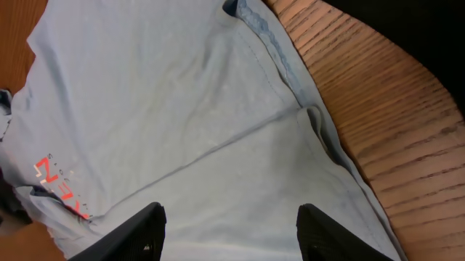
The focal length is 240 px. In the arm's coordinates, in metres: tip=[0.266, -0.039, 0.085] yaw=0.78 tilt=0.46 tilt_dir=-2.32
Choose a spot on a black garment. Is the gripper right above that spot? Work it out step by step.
Black garment: at (422, 24)
Going straight down, the gripper lands at: (288, 127)
Offset right in the image ≈ 0.059 m
Offset up in the image ≈ 0.070 m
Image right, in the arm's axes = (cos(yaw), sin(yaw)) = (cos(0.78), sin(0.78)) = (0.711, 0.703)
Image up, in the arm's axes = (-sin(yaw), cos(yaw)) = (-0.703, 0.711)
Move = offset right * image right + offset up * image up = 0.059 * (0.711, 0.703) + 0.070 * (-0.703, 0.711) = (-0.007, 0.091) m
Target = tip + move = (0.266, -0.039) + (-0.007, 0.091) = (0.259, 0.052) m
Length of the move = sqrt((-0.007)^2 + 0.091^2) = 0.091 m
Lined up (within 0.02 m)? 0.091 >= 0.02, so no
